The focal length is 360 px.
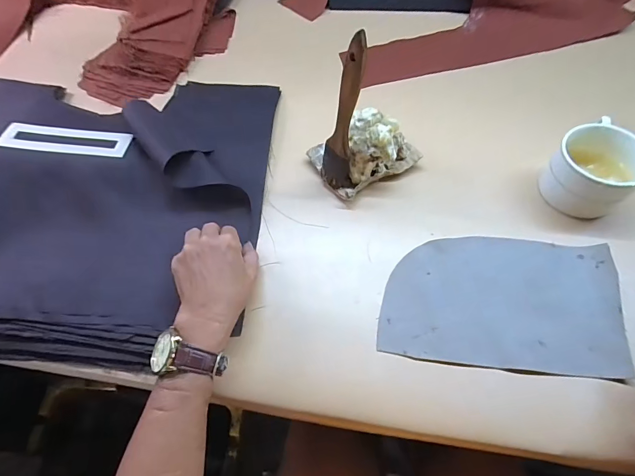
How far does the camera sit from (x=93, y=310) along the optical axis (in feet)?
1.204

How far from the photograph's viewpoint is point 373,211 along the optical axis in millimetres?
439

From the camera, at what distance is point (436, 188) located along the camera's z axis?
0.463m

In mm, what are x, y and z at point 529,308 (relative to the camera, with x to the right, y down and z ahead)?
(212, 71, 366)

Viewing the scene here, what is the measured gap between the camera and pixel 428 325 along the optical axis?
35.5 centimetres

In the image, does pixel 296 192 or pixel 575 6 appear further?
pixel 575 6

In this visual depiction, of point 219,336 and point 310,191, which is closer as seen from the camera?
point 219,336

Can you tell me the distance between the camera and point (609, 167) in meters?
0.410

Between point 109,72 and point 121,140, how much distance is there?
0.221 metres

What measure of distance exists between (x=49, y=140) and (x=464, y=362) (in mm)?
537

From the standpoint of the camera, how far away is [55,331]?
13.98 inches

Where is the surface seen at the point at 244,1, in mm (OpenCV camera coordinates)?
(-137, -445, 677)

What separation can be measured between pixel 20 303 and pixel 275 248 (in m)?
0.270

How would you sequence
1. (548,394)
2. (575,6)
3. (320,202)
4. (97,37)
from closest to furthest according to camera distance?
1. (548,394)
2. (320,202)
3. (575,6)
4. (97,37)

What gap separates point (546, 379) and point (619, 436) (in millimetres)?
64

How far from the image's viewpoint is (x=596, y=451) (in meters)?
0.309

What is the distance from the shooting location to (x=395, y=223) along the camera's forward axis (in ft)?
1.416

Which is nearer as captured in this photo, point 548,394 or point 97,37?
point 548,394

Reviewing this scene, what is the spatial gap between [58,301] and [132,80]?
14.73 inches

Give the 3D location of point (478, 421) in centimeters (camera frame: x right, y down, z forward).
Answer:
(16.3, 18.7, 37.1)

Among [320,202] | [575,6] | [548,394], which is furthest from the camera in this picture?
[575,6]

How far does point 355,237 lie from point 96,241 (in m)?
0.294

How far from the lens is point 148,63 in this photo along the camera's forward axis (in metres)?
0.569
